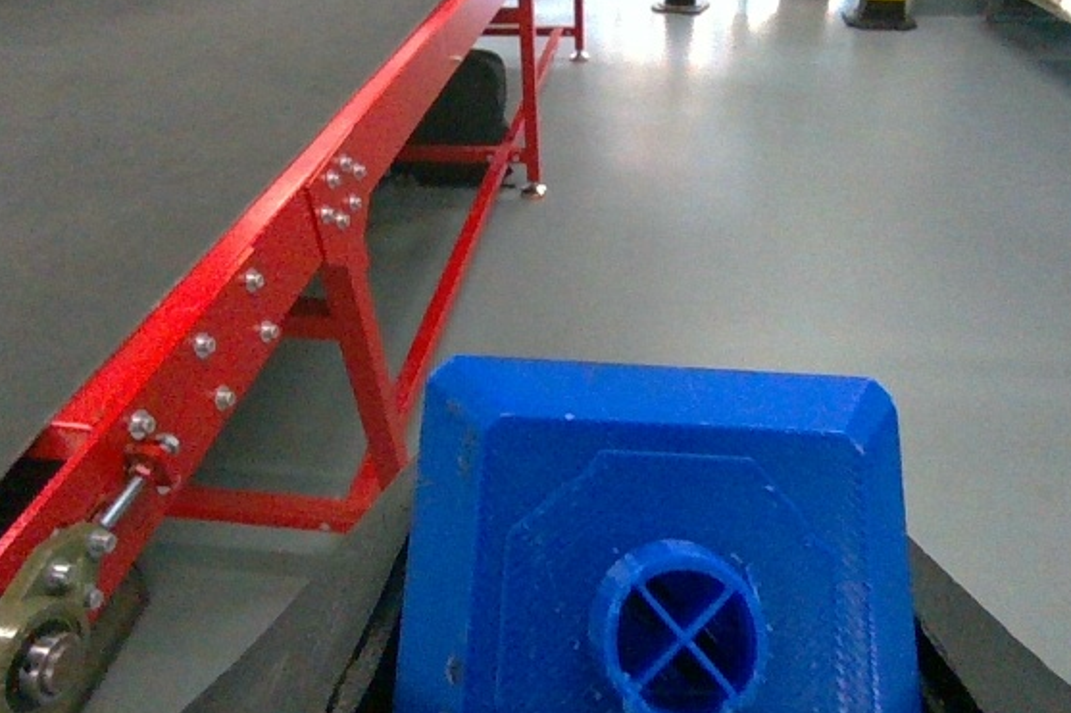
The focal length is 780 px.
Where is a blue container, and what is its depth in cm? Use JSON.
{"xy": [654, 548], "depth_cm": 6.4}
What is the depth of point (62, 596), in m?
0.433
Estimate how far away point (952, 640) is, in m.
0.065
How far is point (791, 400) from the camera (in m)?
0.069
